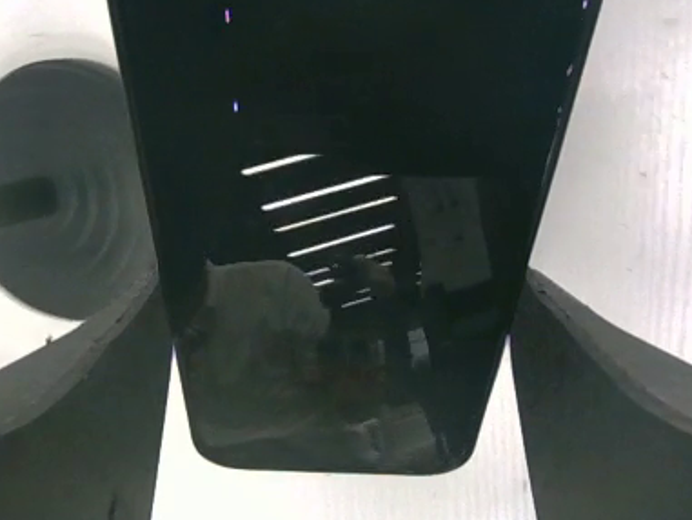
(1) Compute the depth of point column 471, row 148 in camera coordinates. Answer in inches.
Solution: 4.5 in.
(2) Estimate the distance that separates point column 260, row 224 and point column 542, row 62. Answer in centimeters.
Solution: 5.4 cm.
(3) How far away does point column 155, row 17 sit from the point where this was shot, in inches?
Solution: 3.8 in.
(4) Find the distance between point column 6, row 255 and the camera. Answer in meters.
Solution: 0.308 m.
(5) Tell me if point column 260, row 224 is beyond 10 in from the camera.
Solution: No.
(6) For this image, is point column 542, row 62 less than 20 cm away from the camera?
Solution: Yes.
